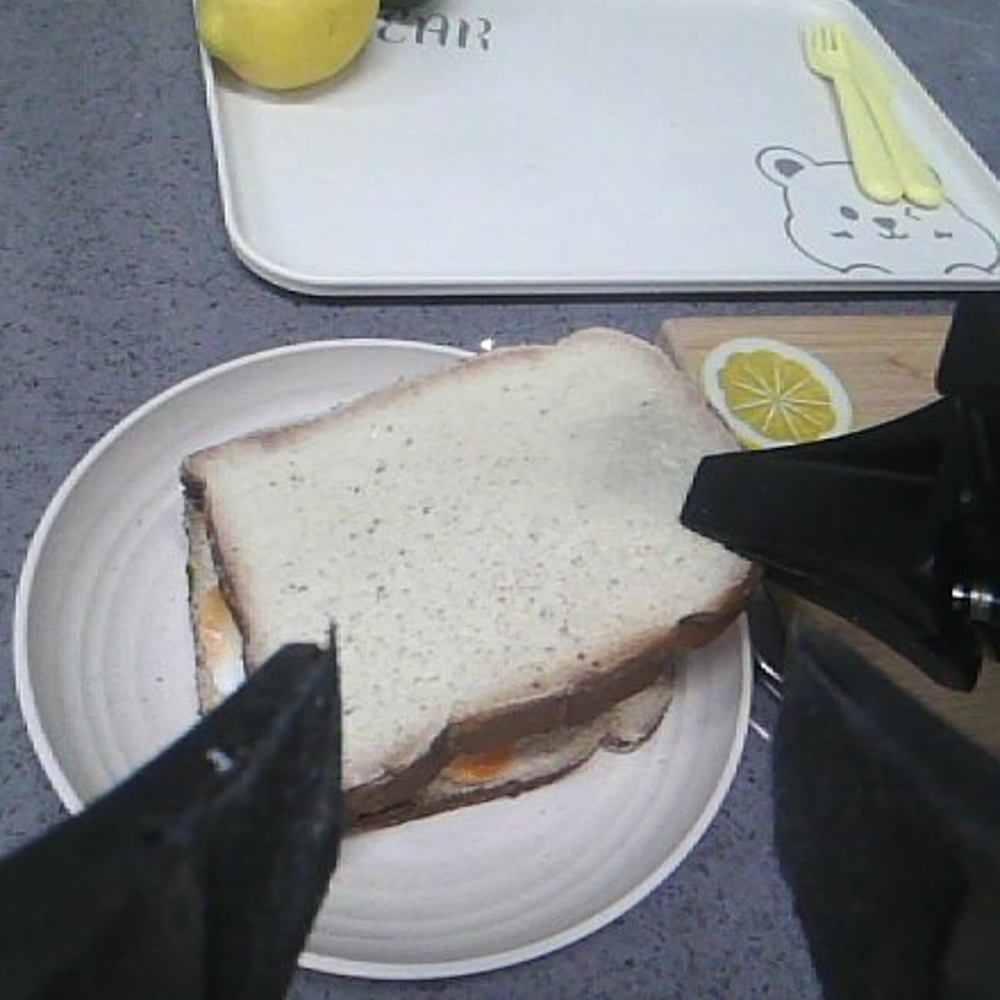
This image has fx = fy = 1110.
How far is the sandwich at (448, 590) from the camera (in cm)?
28.6
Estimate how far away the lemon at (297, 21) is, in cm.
45.7
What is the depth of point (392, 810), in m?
0.278
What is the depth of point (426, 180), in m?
0.469
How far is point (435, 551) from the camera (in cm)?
28.7
